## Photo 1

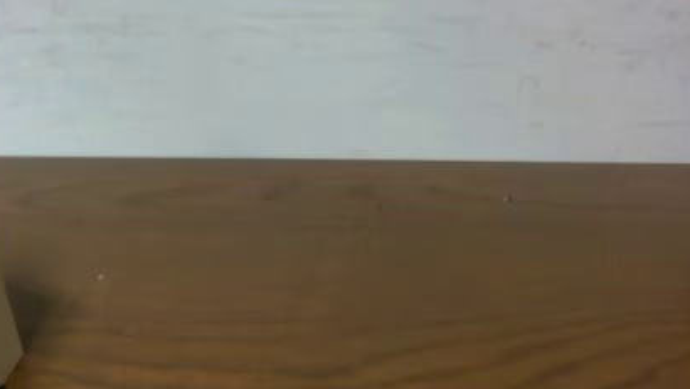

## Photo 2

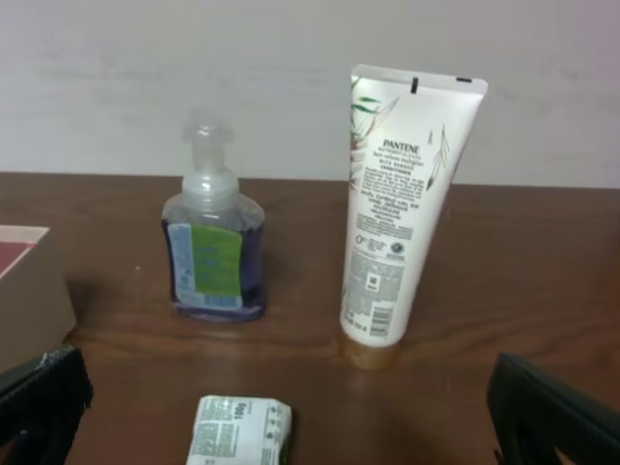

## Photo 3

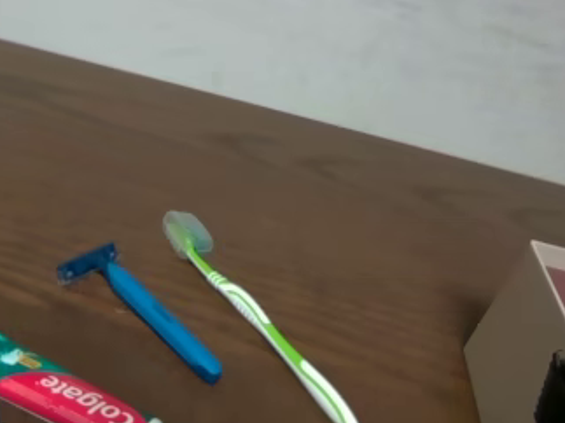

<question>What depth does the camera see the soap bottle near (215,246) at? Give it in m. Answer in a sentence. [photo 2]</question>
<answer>I'd say 0.308 metres.</answer>
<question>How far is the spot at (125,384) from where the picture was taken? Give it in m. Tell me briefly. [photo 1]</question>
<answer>Approximately 0.305 metres.</answer>
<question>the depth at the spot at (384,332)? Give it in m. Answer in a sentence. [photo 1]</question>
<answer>The camera is 0.372 metres from the spot at (384,332).</answer>
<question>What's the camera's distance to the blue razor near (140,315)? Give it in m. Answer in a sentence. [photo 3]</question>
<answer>That's 0.320 metres.</answer>
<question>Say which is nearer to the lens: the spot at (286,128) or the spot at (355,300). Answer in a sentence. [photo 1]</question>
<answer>Pretty sure it's the spot at (355,300).</answer>
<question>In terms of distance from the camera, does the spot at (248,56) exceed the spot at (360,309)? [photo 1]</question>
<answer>Yep</answer>
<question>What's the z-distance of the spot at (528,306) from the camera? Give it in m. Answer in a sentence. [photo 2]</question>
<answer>The depth is 0.401 metres.</answer>
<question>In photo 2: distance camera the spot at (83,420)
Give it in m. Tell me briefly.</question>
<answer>Maybe 0.262 metres.</answer>
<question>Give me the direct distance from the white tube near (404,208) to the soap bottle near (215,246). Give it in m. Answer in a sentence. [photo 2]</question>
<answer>They're about 0.140 metres apart.</answer>
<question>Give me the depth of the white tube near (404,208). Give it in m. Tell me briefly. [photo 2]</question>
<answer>About 0.256 metres from the camera.</answer>
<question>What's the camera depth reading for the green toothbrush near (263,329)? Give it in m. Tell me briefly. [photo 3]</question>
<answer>0.337 metres or so.</answer>
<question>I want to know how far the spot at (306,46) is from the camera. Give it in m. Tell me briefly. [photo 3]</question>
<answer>Estimated at 0.586 metres.</answer>
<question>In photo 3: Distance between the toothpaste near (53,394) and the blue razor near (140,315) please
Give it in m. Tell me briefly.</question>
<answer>Approximately 0.074 metres.</answer>
